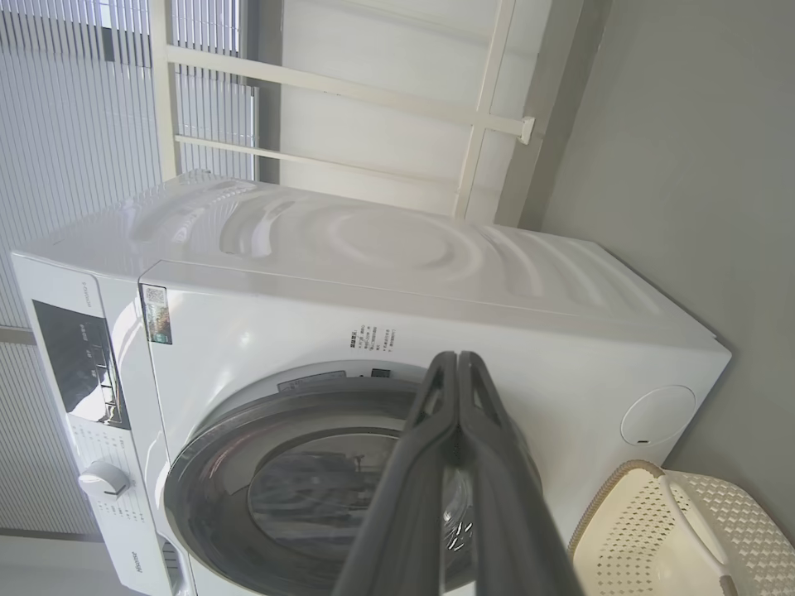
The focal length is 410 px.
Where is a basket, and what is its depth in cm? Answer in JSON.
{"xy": [717, 557], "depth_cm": 36.6}
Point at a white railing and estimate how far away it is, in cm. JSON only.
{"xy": [169, 55], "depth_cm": 91.7}
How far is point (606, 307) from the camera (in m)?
0.523
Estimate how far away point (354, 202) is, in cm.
69.9
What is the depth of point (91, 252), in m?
0.390
